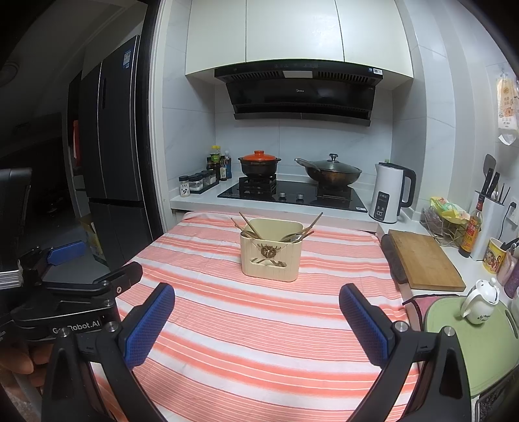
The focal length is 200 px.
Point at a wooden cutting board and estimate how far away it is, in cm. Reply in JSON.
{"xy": [418, 246], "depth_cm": 50.2}
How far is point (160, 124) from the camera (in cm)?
81.4
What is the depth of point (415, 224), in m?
0.702
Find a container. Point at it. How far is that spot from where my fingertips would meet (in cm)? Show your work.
Where the fingertips would meet: at (257, 279), depth: about 12.9 cm
Container: at (269, 258), depth: about 50.7 cm
Ahead = object depth - fingertip depth = 50.7 - 12.9 = 37.8 cm
Right of the fingertips: about 3.3 cm
Down from the fingertips: about 5.0 cm
Total distance = sqrt(ahead^2 + right^2 + down^2) = sqrt(37.8^2 + 3.3^2 + 5.0^2) = 38.3 cm
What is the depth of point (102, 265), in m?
1.659
